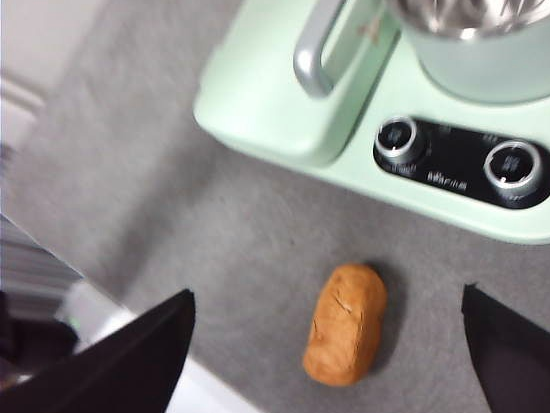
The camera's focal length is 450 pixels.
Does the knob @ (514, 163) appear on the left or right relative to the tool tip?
Right!
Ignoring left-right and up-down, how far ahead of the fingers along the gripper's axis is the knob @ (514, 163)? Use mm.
Approximately 170 mm.
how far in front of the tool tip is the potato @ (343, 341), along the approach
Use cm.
About 16.5 cm.
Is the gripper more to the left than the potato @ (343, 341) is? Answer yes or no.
Yes
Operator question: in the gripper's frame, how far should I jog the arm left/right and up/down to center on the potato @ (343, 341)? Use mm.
Right: 11 mm, down: 148 mm.
